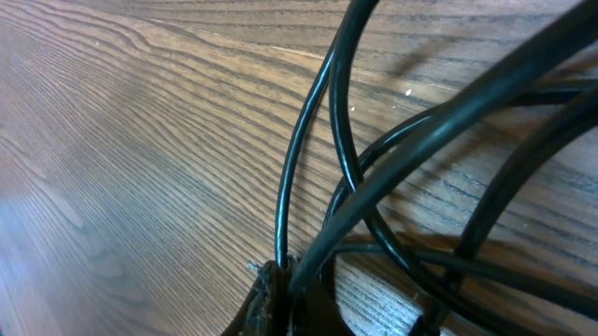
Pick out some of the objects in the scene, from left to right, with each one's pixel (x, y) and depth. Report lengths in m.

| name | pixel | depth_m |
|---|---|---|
| black cable | [313, 99] | 0.115 |
| black cable | [342, 99] | 0.088 |
| black cable | [555, 93] | 0.074 |
| black cable | [571, 300] | 0.073 |
| black cable | [580, 115] | 0.069 |

